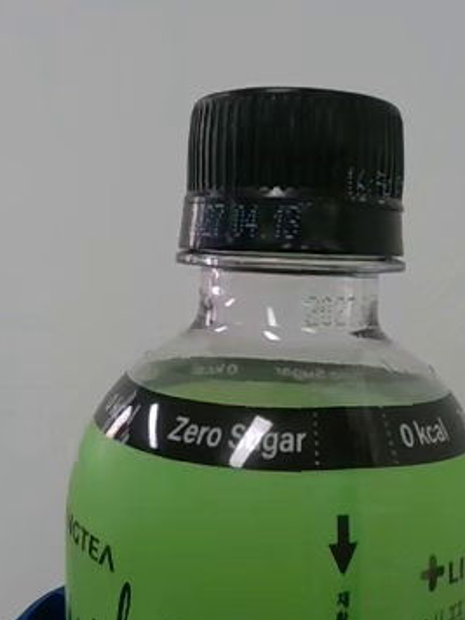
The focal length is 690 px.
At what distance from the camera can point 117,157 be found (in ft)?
0.970

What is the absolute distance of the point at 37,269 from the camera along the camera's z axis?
0.323 meters

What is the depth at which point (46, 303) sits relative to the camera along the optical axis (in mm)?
321

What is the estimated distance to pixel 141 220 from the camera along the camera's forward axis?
0.945ft

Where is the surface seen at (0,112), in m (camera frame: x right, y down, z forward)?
(-0.109, -0.093, 0.333)

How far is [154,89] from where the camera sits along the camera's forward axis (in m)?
0.286

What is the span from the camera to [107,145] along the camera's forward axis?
29.9 centimetres

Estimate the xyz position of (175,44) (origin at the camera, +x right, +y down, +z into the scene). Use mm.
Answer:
(-23, -105, 280)

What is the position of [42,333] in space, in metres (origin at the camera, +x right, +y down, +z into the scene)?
(-0.088, 0.011, 0.323)

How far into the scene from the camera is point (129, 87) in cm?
29.2

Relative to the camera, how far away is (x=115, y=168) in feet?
0.970

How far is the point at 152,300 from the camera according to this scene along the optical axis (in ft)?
0.944
